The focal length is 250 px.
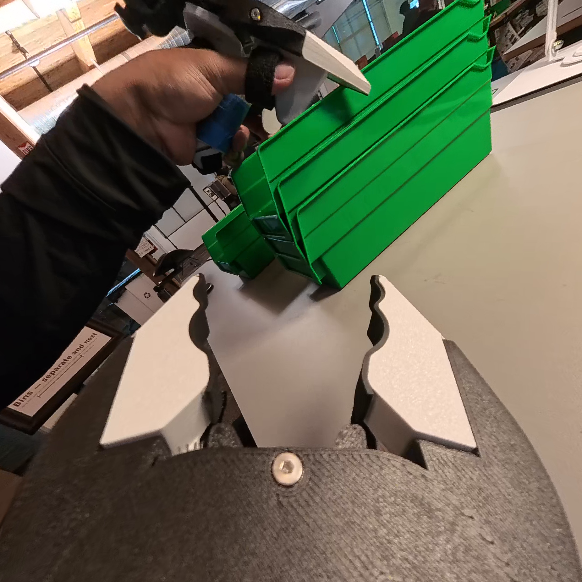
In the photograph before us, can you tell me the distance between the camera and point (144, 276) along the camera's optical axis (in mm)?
3617

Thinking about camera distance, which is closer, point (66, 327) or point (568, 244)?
point (568, 244)

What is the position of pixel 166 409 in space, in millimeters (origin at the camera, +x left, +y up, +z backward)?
(32, -30, -64)

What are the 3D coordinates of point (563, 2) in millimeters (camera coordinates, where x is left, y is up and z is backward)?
(-1420, 1499, -1356)

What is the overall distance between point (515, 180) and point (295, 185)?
8.68 inches

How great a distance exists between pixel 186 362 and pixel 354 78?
244 mm

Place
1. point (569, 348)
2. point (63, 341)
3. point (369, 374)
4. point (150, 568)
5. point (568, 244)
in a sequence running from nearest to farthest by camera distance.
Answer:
point (150, 568) → point (369, 374) → point (569, 348) → point (568, 244) → point (63, 341)

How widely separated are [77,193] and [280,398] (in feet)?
0.739

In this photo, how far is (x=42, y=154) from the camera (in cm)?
18.5

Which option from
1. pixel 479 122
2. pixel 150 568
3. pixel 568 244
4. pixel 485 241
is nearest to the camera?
pixel 150 568

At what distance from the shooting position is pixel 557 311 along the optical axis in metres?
0.144

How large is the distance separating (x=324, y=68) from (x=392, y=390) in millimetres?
236

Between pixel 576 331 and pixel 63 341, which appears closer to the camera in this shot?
pixel 576 331

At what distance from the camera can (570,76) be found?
344mm

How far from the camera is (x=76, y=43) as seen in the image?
3192 millimetres

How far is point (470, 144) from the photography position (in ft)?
0.957

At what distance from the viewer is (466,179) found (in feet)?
0.998

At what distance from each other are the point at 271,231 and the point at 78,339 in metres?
0.587

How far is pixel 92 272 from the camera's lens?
226mm

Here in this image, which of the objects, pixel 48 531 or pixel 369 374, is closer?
pixel 48 531

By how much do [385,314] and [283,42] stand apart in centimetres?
21.4

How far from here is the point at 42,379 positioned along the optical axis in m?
0.503

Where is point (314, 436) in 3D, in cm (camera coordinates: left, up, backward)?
(-1.6, -9.7, -16.8)
